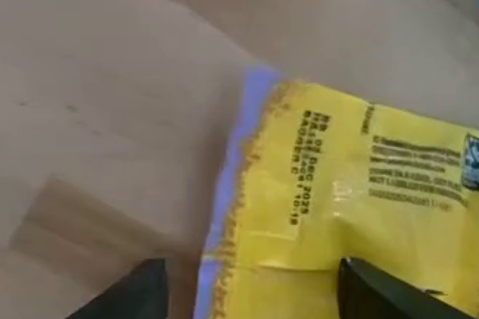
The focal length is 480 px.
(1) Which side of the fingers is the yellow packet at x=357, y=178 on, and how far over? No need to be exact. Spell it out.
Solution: Two centimetres right.
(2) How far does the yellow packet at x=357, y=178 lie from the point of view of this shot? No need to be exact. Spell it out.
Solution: Eleven centimetres.
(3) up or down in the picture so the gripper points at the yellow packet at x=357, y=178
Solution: Up.
